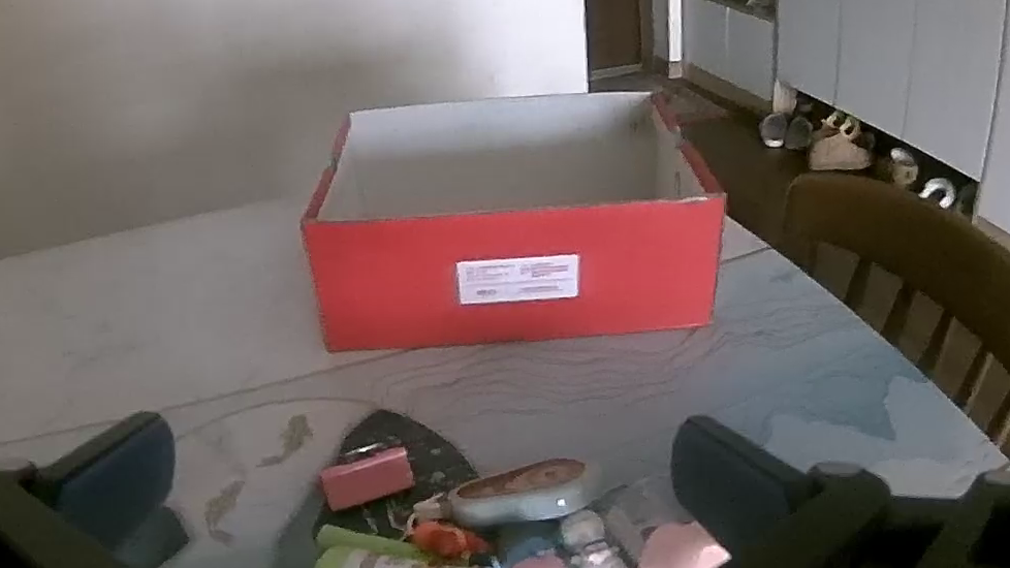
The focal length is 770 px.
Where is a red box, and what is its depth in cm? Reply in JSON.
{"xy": [514, 215], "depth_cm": 46.9}
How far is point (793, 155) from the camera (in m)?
2.419
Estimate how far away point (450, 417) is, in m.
0.470
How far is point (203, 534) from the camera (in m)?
0.397
